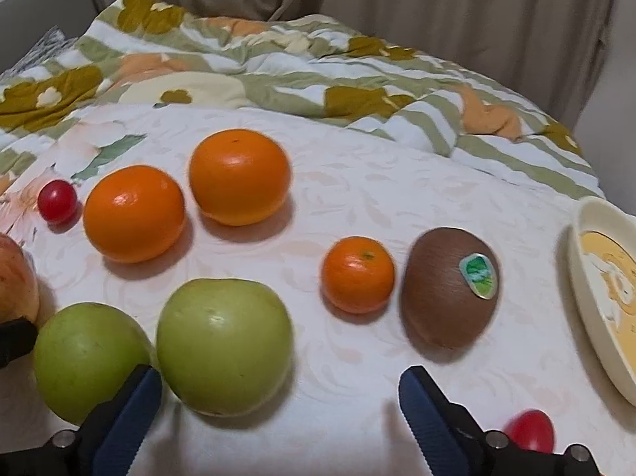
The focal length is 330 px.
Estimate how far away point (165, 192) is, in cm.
16.0
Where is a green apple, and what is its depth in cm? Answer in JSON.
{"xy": [224, 333], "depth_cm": 10.8}
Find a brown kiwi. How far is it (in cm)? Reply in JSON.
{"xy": [440, 308], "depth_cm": 12.9}
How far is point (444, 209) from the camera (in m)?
0.205
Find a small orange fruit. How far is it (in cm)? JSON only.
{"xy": [239, 172], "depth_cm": 15.8}
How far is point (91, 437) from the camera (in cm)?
6.9
